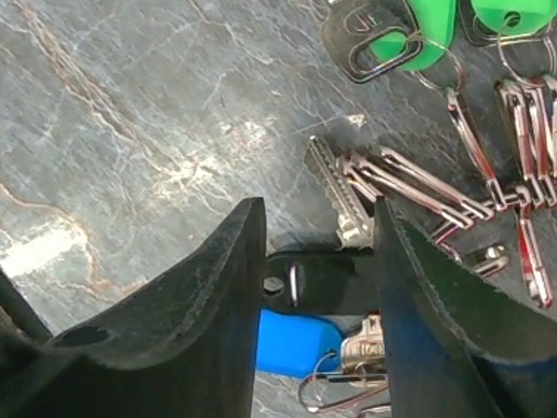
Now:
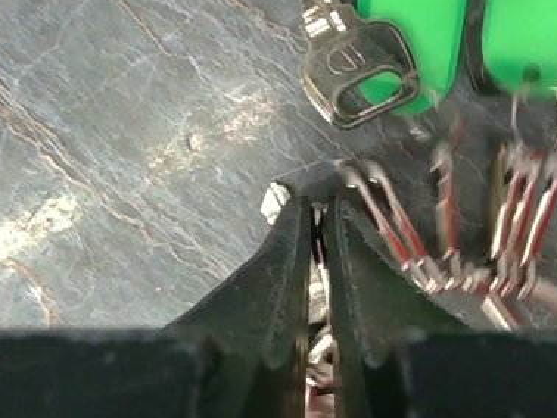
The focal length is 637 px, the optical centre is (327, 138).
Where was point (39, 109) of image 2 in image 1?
[93, 71]
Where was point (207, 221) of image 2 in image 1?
[236, 172]
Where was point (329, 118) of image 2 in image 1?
[345, 76]
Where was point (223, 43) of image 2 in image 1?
[255, 11]
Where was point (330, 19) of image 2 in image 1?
out of view
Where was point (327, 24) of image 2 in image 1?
out of view
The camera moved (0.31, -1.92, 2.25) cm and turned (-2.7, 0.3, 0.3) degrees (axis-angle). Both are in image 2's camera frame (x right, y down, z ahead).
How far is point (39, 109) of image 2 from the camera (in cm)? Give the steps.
Same point in image 1: (93, 71)
Lens distortion: small
With the camera's turn undone = (93, 71) rotated by (2.7, -0.3, -0.3) degrees = (87, 42)
Shift in y = 42 - 109 = -67 px
Pixels from centre = 42 - 138 = -96 px
Depth = (focal length * move down - pixels from centre * move ahead) / shift = (637 * (-1.92) - (-96) * 2.25) / (-67) = (-1223.04 - (-216)) / (-67) = -1007.04 / (-67) = 15.0 cm
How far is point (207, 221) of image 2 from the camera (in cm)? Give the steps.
Same point in image 1: (236, 172)
Lens distortion: small
With the camera's turn undone = (236, 172) rotated by (2.7, -0.3, -0.3) degrees = (233, 142)
Shift in y = 142 - 221 = -79 px
Pixels from centre = 142 - 138 = 4 px
Depth = (focal length * move down - pixels from centre * move ahead) / shift = (637 * (-1.92) - 4 * 2.25) / (-79) = (-1223.04 - 9) / (-79) = -1232.04 / (-79) = 15.6 cm
